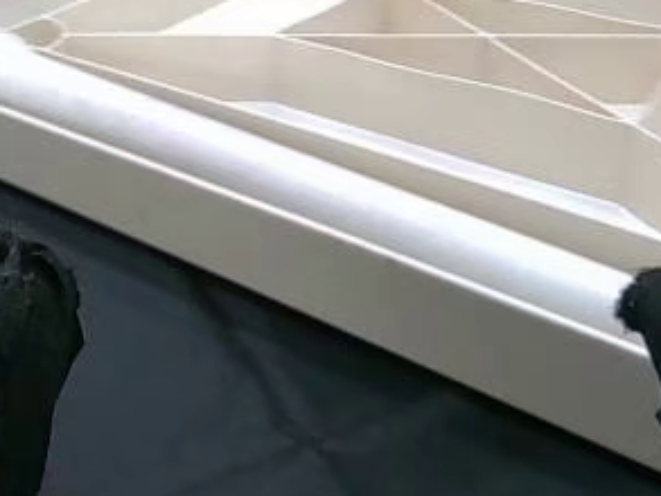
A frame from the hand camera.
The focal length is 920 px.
Prompt: i need the depth for point (637, 321)
(in centimetres) A rough figure will do. Answer in JSON.
Response: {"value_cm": 11}

Prompt: Point (298, 357) or point (226, 5), which one's closer? Answer in JSON.
Response: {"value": "point (298, 357)"}

Prompt: Give me the range from the camera to point (447, 111). (in centimetres) A rough figure will do. Answer in JSON.
Response: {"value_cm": 37}

Prompt: From this vantage point, how far off is point (43, 255) (centimetres)? A rough figure will do. Answer in JSON.
Response: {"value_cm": 10}

Prompt: Find the depth of point (477, 129). (in centimetres) A rough figure will do. Answer in JSON.
Response: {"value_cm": 36}

Prompt: Can you tell how far point (515, 397) is from the camera (centimetres)? A rough figure will do. Answer in JSON.
Response: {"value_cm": 26}

Prompt: What is the direct line distance between point (447, 111) and point (637, 321) (centimetres)? A rough figure will do. Answer in JSON.
Response: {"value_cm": 27}

